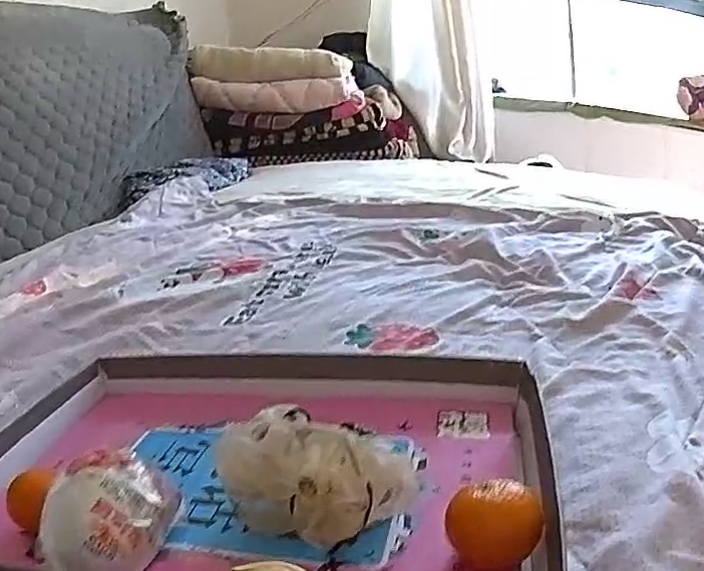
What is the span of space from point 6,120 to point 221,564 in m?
1.141

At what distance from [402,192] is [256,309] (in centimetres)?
73.7

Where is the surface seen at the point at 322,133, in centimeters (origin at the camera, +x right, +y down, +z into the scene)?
(-8.4, -50.4, 198.8)

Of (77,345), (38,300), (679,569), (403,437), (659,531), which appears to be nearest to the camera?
(679,569)

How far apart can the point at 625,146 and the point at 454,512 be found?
2.898 metres

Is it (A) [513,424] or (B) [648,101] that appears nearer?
(A) [513,424]

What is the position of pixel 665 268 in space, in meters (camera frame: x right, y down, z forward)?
(0.368, -0.043, 0.668)

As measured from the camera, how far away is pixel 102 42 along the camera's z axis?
4.825ft

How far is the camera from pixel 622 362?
0.447 metres

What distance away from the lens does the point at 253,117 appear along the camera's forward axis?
1.983 meters

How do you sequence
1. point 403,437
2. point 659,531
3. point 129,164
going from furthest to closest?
point 129,164
point 403,437
point 659,531

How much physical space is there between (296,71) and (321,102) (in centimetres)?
13.6

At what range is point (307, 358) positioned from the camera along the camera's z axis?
40.4 cm

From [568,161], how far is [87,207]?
7.319 ft

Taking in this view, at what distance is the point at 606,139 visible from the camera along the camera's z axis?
272.9cm

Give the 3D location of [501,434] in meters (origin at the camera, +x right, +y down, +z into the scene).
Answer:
(0.087, 0.082, 0.340)

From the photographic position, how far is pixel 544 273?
650 mm

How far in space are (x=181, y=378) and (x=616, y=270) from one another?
482mm

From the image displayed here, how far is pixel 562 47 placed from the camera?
10.473 ft

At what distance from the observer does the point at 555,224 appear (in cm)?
86.3

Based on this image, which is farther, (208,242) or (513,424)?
(208,242)

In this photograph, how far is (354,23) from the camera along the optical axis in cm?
269.5

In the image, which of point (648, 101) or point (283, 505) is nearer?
point (283, 505)
